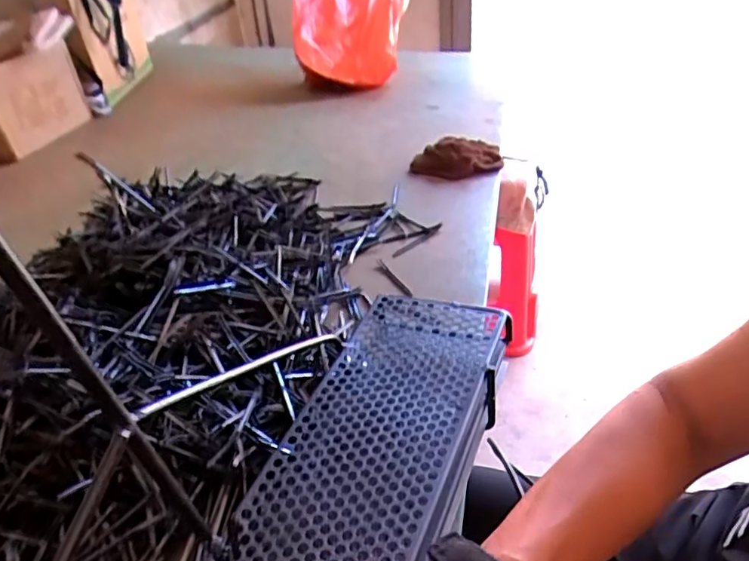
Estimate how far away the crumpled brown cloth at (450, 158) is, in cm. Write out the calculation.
Opposite edges: (411, 160), (503, 160)
True span ≈ 15.6 cm
Apparent span = 503 - 411 = 92 px
Focal length ≈ 570 px
Distance from the camera = focal length · true span / apparent span = 570 · 15.6 / 92 = 96.7 cm
